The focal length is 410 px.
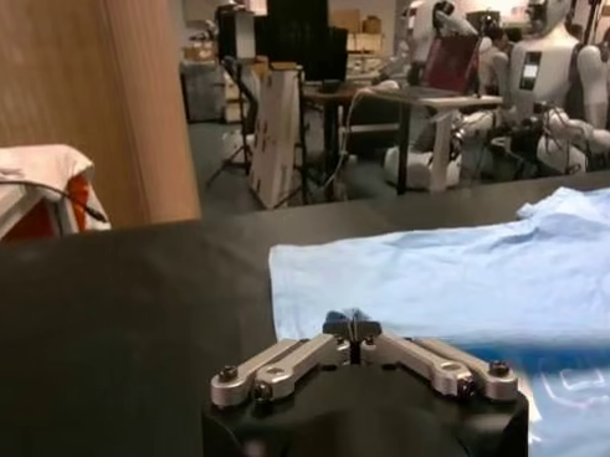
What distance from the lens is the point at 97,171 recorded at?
1.685 m

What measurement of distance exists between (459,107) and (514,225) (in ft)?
4.133

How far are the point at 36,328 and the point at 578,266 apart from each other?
0.481 metres

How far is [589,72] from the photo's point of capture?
63.33 inches

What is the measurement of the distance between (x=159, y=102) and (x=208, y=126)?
169.43 inches

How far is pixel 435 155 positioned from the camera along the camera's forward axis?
181.0 cm

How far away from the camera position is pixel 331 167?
230.5cm

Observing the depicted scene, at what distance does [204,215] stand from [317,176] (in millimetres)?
851

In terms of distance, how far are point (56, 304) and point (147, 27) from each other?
3.930ft

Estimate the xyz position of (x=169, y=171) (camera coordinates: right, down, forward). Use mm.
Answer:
(-488, -205, 1521)

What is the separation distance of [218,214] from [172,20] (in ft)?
5.399

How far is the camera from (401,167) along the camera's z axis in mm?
2494

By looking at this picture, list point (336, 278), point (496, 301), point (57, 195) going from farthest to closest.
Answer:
1. point (57, 195)
2. point (336, 278)
3. point (496, 301)

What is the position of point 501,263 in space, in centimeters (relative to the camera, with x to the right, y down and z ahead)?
(19.4, 3.5, 38.8)

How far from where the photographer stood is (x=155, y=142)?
1.541 meters

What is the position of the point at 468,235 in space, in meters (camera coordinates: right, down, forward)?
(0.181, 0.007, 0.436)

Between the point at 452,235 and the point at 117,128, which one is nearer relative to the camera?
the point at 452,235

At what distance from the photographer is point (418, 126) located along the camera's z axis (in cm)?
313.2

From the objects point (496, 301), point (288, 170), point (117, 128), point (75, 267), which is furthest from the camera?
point (288, 170)

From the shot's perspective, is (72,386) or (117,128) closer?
(72,386)

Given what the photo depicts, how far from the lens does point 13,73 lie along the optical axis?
1.422 m

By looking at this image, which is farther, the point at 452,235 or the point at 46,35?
the point at 46,35

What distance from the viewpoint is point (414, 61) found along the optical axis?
2.733 meters
